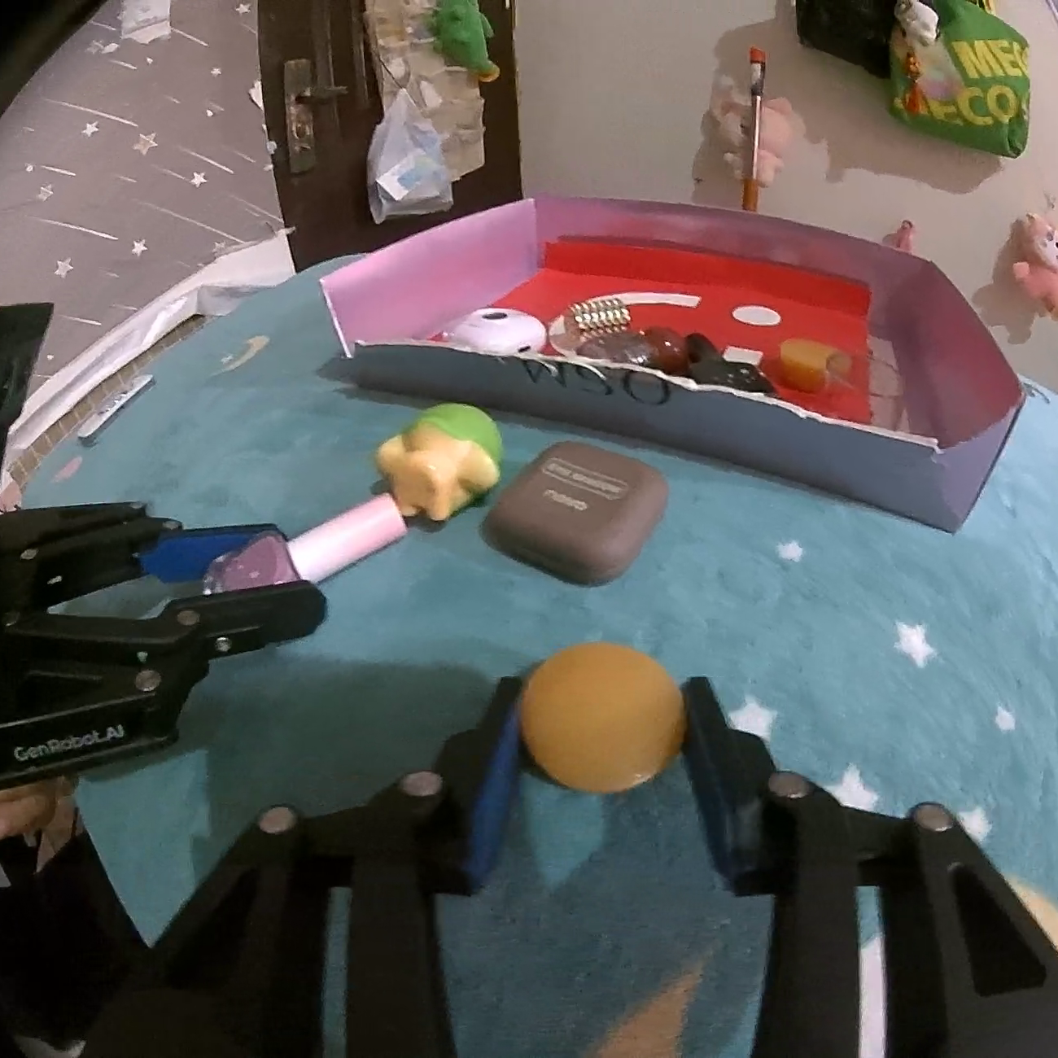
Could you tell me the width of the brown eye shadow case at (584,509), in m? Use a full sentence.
From the image, the width of the brown eye shadow case at (584,509) is estimated at 0.05 m.

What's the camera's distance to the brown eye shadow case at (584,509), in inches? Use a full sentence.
Measured from the camera, the brown eye shadow case at (584,509) is 6 in away.

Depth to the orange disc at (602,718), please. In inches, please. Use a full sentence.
The orange disc at (602,718) sits 4 in from the camera.

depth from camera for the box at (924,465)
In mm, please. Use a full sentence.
From the lens, the box at (924,465) is about 145 mm away.

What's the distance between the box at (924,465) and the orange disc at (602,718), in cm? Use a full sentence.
The box at (924,465) and the orange disc at (602,718) are 14 cm apart.

